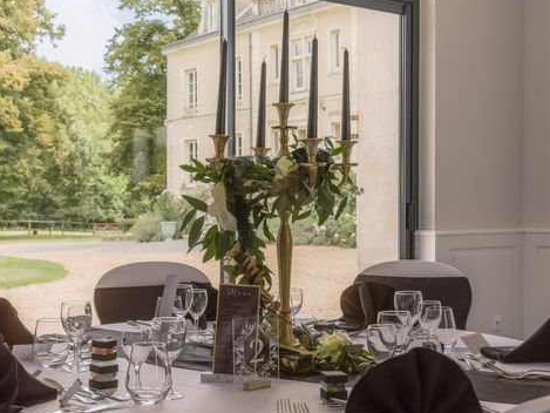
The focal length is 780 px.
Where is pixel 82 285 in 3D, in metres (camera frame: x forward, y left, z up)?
(3.80, 0.94, -0.39)

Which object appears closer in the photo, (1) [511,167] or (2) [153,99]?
(2) [153,99]

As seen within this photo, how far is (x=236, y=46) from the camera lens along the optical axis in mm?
4314

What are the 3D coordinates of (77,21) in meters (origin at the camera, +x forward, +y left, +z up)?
(3.83, 0.96, 0.90)

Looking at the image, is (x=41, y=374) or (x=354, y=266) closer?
(x=41, y=374)

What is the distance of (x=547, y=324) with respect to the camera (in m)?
2.03

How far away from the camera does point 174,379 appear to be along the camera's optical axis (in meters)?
1.73

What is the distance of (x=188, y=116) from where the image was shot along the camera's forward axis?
413cm

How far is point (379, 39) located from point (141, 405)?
12.8ft

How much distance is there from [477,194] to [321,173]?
141 inches

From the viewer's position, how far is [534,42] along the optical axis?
5.39 meters

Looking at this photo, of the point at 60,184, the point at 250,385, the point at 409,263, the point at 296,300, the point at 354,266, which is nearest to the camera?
the point at 250,385

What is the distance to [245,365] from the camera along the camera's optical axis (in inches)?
66.5

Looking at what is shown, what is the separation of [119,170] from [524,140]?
9.60 feet

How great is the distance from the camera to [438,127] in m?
4.99

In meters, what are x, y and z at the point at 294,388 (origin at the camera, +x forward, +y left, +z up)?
(1.64, -0.04, -0.38)

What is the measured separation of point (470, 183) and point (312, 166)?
358cm

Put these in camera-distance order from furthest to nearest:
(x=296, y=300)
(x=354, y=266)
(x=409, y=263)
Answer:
(x=354, y=266), (x=409, y=263), (x=296, y=300)

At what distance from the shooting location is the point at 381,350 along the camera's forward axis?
1633mm

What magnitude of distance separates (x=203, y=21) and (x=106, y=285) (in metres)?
1.92

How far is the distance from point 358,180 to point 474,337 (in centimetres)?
284

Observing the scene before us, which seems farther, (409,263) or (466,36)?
(466,36)

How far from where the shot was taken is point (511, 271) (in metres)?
5.29
